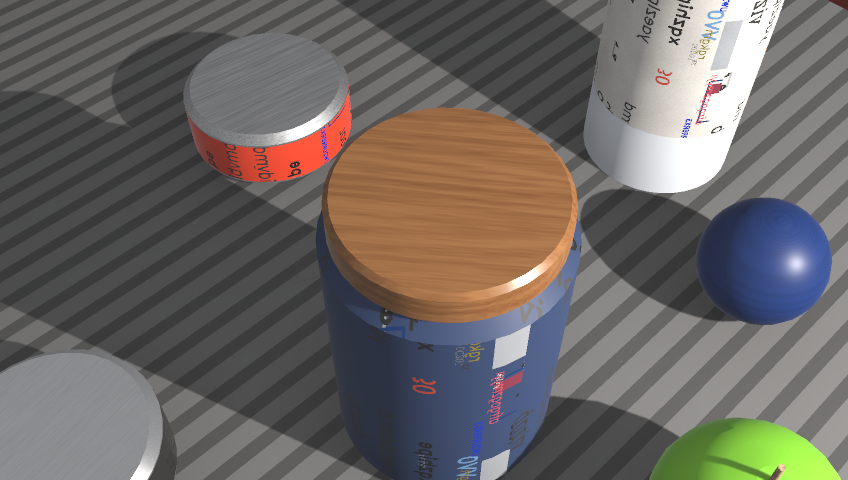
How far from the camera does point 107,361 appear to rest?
1.210ft

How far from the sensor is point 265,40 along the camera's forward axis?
492 mm

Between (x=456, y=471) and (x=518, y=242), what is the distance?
11.5cm

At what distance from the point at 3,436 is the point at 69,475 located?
0.108ft

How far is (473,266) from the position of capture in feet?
0.89

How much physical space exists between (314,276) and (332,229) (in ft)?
0.52

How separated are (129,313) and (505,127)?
21.4 centimetres

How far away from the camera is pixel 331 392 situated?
0.40 m

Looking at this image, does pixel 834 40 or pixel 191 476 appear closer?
pixel 191 476

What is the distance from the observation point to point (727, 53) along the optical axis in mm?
400

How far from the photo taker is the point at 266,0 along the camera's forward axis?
569 millimetres

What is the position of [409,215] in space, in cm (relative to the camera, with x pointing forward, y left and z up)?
(28.5, 0.4, 0.8)

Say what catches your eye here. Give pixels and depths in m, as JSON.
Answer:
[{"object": "jar", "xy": [447, 289], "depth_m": 0.267}]

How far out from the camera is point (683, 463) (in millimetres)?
320

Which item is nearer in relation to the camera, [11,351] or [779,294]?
[779,294]

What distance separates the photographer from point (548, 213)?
0.28m

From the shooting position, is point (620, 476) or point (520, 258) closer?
point (520, 258)

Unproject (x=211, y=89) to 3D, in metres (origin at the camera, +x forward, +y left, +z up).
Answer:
(0.468, 0.108, 0.077)
